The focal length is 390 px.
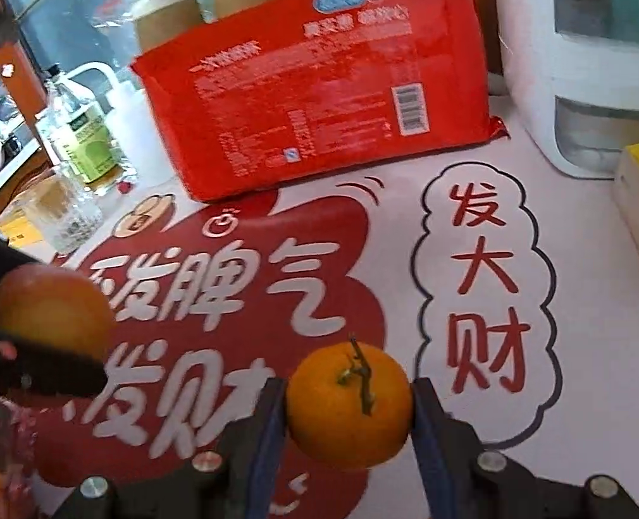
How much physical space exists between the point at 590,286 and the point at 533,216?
0.221ft

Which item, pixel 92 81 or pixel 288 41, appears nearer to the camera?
pixel 288 41

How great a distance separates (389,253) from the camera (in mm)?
246

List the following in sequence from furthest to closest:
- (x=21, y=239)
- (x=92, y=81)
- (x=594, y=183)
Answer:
(x=21, y=239), (x=92, y=81), (x=594, y=183)

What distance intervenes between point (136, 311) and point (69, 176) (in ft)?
0.788

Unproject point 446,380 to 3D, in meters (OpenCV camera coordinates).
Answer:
(0.062, 0.059, 0.176)

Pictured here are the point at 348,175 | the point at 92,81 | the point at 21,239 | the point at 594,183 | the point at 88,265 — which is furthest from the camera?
the point at 21,239

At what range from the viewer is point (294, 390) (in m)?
0.108

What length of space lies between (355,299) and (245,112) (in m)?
0.170

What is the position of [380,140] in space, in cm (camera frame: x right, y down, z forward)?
(4.8, -9.6, 29.8)

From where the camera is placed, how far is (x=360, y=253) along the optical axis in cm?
25.3

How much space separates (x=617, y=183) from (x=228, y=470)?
28.7 centimetres

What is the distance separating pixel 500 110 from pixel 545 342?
26.6 cm

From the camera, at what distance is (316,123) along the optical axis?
0.949 ft

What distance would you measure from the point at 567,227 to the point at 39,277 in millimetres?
293

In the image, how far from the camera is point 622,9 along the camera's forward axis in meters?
0.141

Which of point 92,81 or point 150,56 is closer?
point 150,56

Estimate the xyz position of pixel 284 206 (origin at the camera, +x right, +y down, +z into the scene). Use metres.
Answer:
(-0.029, -0.044, 0.317)

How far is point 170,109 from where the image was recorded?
28.4cm

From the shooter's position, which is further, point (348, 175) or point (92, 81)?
point (92, 81)

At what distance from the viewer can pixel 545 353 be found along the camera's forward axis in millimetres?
167

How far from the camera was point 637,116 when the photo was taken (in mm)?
179

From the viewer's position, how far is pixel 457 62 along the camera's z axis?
0.254m
